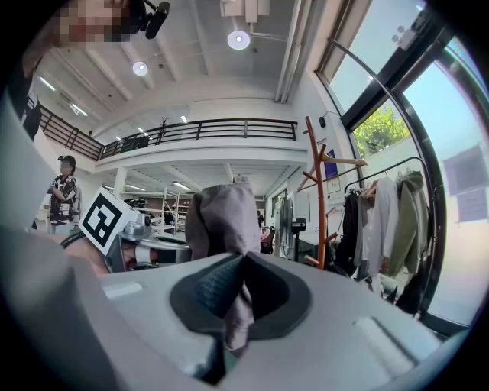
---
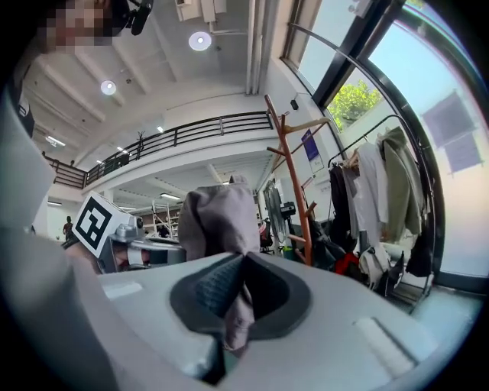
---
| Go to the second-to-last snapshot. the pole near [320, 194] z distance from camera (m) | 0.5 |
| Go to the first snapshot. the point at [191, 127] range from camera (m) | 2.8 |
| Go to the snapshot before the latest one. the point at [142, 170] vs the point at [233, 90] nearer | point at [233, 90] |
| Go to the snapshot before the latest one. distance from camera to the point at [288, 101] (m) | 2.9 |
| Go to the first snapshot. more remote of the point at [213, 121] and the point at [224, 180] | point at [224, 180] |
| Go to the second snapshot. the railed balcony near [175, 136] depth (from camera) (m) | 2.6 |
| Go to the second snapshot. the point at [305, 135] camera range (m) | 1.6 |
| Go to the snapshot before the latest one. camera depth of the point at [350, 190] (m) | 1.0 |
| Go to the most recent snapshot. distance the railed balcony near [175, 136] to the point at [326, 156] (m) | 3.3 |
